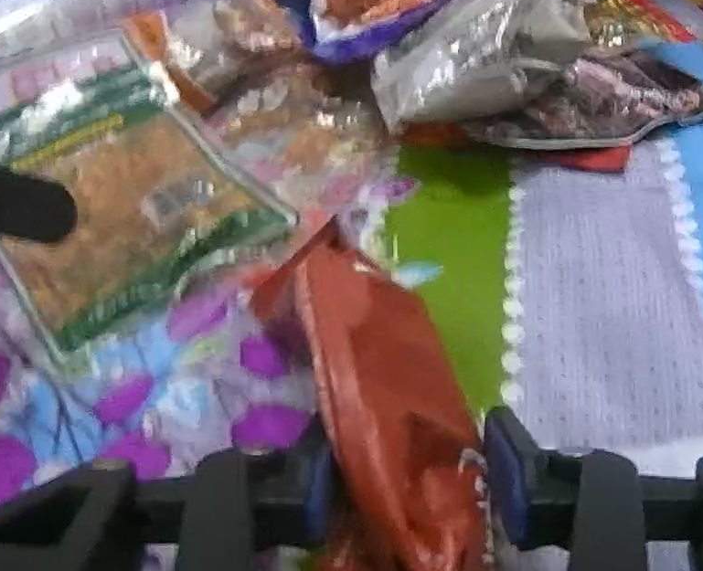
Work out how far the red snack bag at x=391, y=371 is from the camera's viewpoint.
125 mm

How far into the scene is the spot at x=165, y=294, counting from the camera?
208 mm

Estimate the distance between the camera and the spot at x=473, y=388.
177 mm

